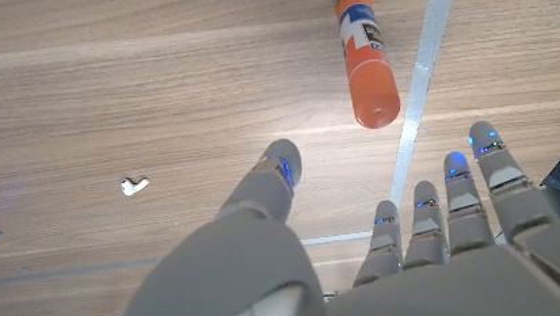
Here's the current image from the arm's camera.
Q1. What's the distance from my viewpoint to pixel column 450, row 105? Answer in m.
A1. 0.289 m

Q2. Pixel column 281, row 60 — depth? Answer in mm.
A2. 266 mm

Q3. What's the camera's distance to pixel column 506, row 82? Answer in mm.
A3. 267 mm

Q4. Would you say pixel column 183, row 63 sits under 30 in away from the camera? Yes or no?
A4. Yes

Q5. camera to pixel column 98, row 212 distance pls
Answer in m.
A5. 0.437 m

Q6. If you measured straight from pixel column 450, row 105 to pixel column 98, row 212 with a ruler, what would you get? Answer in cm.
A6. 45.0 cm

